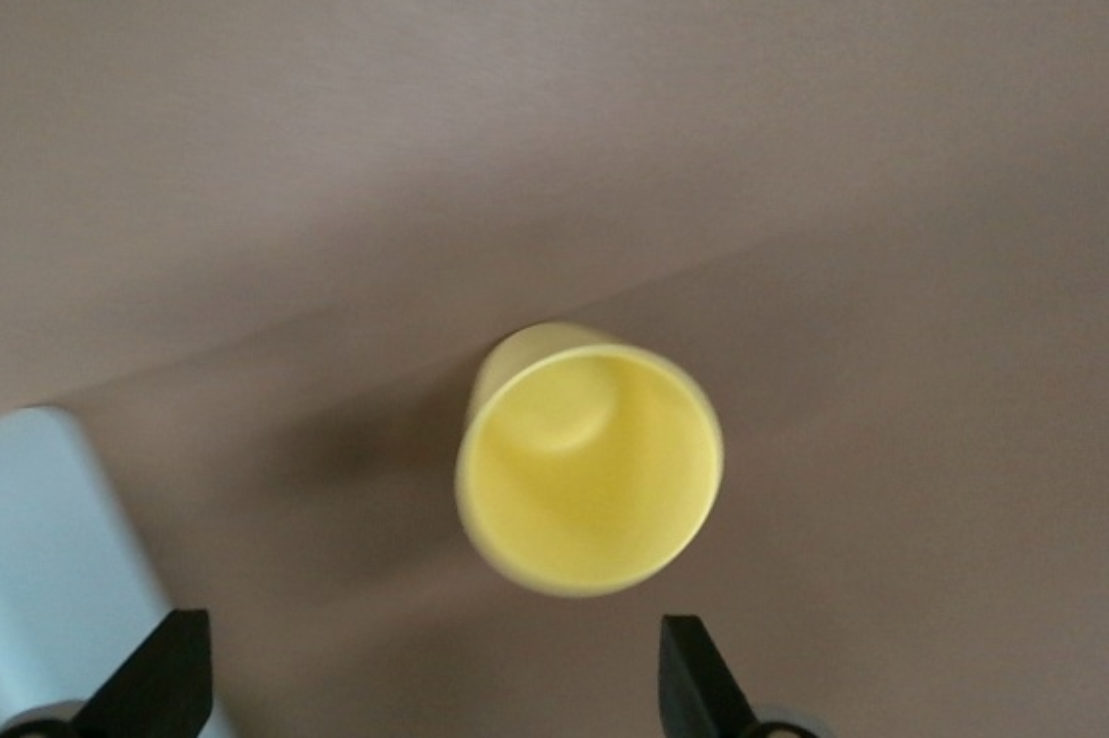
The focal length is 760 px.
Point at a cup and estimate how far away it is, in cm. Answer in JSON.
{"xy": [587, 470], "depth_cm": 28.6}
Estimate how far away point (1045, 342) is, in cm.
31.2
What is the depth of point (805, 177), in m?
0.288
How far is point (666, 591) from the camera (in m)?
0.331
